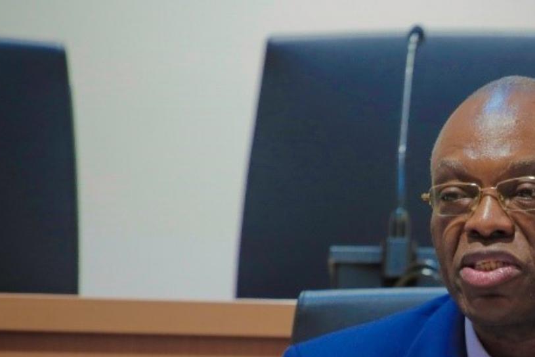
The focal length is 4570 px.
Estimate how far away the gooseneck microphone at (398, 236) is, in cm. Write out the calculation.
Edges: (410, 29), (410, 286)
Actual size across the view ~ 32.2 cm
Size in pixels = 286 - 29 = 257 px
Depth = focal length * actual size / size in pixels = 4570 * 32.2 / 257 = 572.6 cm
